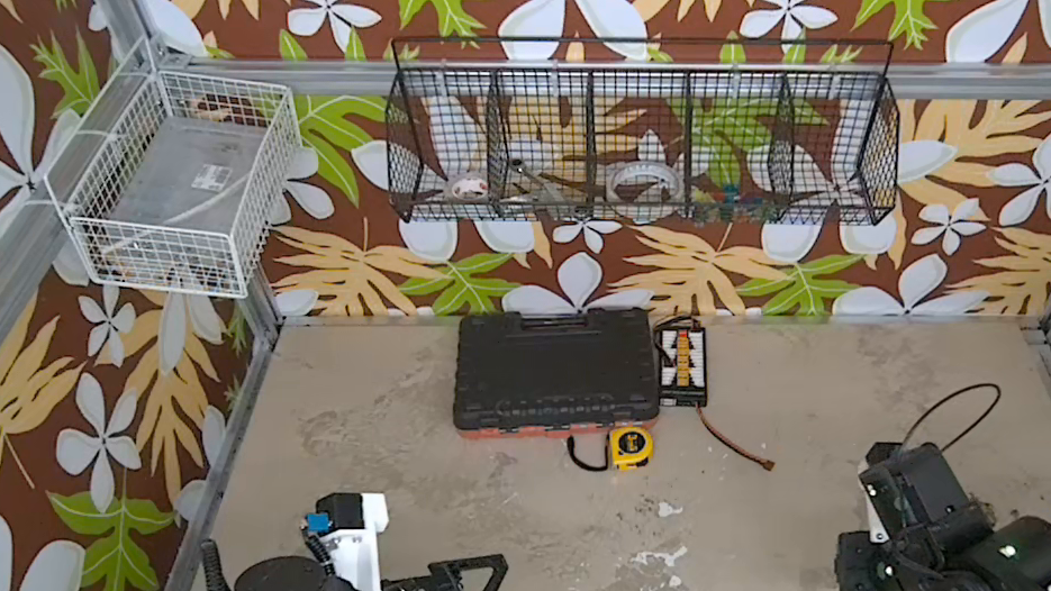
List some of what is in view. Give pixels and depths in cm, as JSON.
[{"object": "black battery holder box", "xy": [682, 351], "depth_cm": 116.5}, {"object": "red cable piece", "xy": [722, 441], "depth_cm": 109.0}, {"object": "black wire basket", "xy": [758, 130], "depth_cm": 98.3}, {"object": "yellow tape measure", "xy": [632, 445], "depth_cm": 105.7}, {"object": "white wire basket", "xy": [186, 174], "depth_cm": 87.9}, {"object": "black tool case", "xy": [558, 370], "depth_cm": 113.3}]
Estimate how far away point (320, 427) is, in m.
1.108
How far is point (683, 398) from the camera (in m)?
1.127
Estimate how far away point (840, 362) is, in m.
1.193
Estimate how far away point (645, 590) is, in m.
0.958
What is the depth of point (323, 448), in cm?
108.8
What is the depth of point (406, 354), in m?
1.195
